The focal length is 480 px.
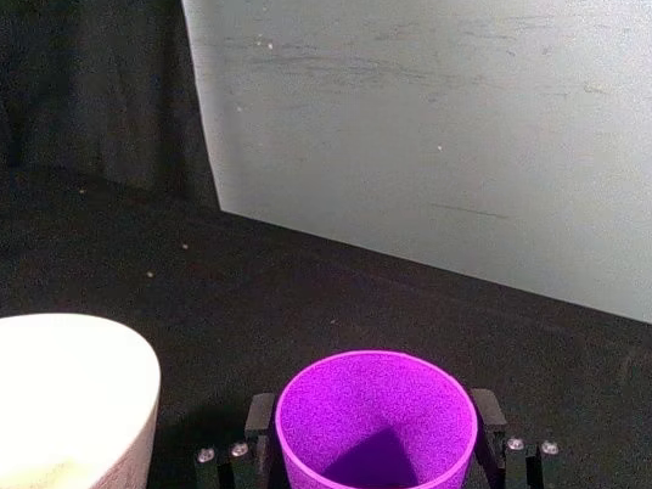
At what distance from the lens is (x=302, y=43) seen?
2.545ft

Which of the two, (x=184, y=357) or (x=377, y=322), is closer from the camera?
(x=184, y=357)

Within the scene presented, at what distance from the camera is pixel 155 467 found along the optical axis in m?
0.260

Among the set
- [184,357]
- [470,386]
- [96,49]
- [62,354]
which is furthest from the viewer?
[96,49]

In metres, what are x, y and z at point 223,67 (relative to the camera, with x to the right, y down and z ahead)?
(-0.192, -0.332, 0.892)

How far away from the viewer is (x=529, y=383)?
29.7 centimetres

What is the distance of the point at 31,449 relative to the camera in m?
0.227

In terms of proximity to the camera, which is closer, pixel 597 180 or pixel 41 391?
pixel 41 391

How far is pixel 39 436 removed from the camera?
0.747 ft

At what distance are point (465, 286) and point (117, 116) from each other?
74.7cm

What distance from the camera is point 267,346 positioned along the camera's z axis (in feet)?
1.133

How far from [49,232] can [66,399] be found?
361 mm

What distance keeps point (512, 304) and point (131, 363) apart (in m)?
0.283

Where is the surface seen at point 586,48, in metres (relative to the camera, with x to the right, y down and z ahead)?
(0.311, -0.235, 0.552)

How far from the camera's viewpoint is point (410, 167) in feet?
2.432

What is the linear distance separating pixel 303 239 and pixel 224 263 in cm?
8.5

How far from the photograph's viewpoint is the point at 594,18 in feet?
1.762

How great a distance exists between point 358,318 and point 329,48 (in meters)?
0.532

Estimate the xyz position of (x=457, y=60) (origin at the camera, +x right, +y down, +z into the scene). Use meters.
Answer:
(0.181, -0.253, 0.642)

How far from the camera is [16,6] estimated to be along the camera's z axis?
2.409 feet

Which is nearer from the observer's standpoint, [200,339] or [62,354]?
[62,354]

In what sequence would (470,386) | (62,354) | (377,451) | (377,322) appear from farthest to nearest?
(377,322) → (470,386) → (62,354) → (377,451)

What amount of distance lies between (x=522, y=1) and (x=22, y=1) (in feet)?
2.413
